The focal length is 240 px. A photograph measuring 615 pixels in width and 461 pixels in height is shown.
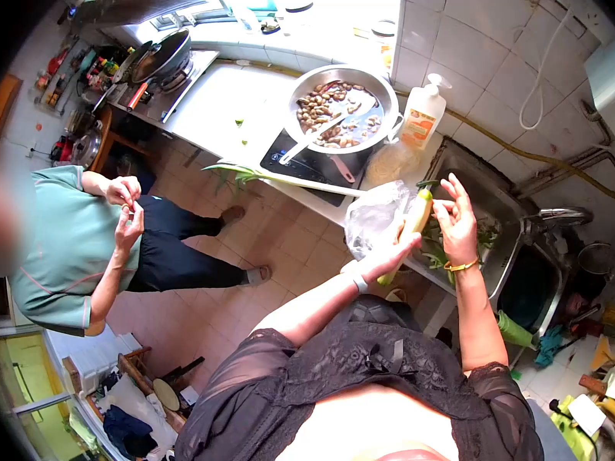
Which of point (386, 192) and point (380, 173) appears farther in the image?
point (380, 173)

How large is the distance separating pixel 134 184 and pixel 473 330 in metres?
0.816

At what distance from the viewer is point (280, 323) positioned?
1.285 ft

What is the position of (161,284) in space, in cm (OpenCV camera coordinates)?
(-53.3, 18.3, 71.6)

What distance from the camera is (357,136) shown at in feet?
2.074

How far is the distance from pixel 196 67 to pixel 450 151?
1148 mm

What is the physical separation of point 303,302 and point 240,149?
58.7cm

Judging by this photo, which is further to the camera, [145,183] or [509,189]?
[145,183]

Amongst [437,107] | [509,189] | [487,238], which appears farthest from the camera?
[487,238]

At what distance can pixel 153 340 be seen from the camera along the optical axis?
5.454 ft

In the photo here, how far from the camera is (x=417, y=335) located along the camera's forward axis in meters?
0.307

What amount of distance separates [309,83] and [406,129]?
1.107 feet

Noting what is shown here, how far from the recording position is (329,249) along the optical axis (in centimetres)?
147.2

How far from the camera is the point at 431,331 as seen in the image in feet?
3.330

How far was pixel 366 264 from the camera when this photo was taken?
431mm

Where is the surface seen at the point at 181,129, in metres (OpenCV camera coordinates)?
(-0.573, -0.457, 0.881)

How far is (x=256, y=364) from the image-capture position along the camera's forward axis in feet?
0.892

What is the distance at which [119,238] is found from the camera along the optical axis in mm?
461

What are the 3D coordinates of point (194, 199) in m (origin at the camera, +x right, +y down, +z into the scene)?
(-0.902, -0.251, 1.722)

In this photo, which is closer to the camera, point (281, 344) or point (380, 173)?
point (281, 344)

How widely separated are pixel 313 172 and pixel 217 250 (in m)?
1.173

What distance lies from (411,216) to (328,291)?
0.696ft

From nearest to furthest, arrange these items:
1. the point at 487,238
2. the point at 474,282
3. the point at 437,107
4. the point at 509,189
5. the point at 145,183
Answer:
the point at 474,282, the point at 437,107, the point at 509,189, the point at 487,238, the point at 145,183
